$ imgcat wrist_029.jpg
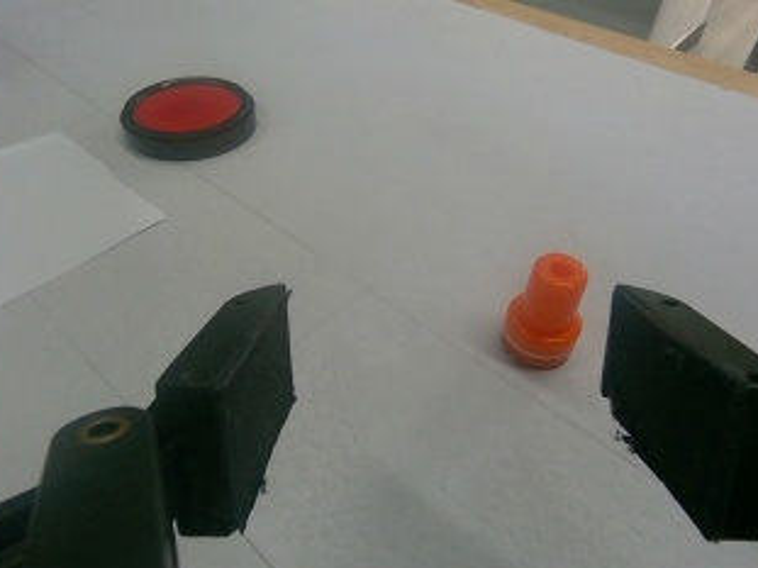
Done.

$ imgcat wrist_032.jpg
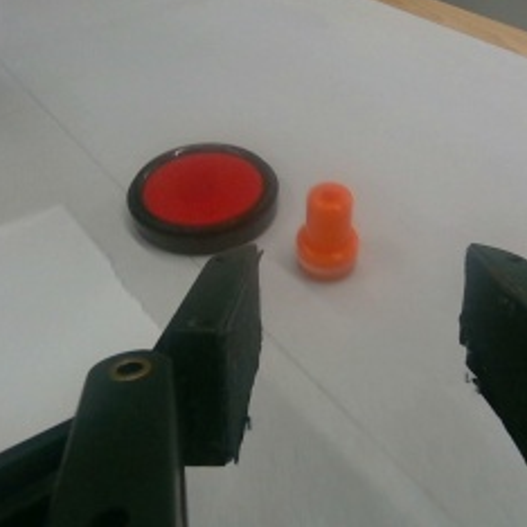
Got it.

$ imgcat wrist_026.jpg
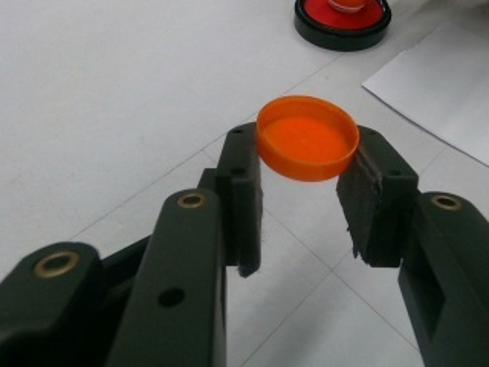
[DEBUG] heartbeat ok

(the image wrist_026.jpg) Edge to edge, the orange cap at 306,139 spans 31 millimetres.
